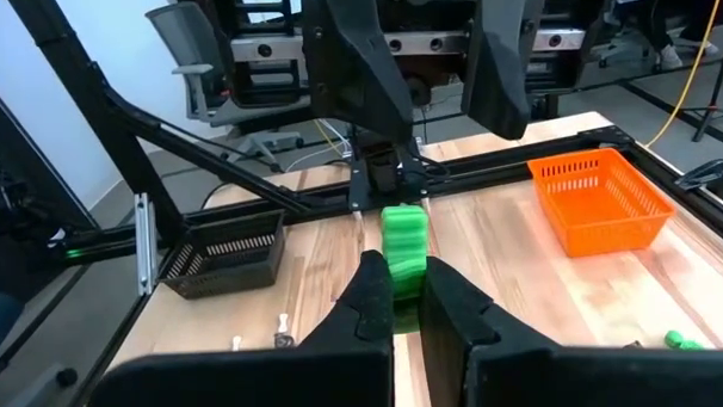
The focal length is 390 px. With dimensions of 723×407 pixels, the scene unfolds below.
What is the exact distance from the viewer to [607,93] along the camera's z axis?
2.612 m

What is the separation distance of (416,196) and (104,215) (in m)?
2.846

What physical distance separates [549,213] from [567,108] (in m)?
2.484

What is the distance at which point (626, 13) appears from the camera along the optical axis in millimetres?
2026

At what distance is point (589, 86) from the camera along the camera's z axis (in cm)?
273.9

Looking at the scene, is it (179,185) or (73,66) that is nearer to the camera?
(73,66)

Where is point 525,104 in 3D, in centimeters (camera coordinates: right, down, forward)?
(5.5, -3.3, 12.8)

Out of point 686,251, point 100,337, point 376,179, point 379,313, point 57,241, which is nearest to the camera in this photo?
point 379,313

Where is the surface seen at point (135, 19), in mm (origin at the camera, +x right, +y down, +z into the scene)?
(-1648, -1340, 2856)

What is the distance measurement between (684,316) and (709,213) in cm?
15.9

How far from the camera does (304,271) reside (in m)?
0.529

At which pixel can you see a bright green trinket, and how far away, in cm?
[403,239], 9.7 cm

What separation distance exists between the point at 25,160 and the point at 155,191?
6.827 ft

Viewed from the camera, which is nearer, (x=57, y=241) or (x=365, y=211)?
(x=365, y=211)

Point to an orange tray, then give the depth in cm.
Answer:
(601, 204), 49.7 cm

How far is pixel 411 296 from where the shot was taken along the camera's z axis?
0.293ft

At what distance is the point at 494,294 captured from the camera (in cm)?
42.4

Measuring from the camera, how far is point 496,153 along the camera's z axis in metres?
0.635

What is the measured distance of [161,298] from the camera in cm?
55.1
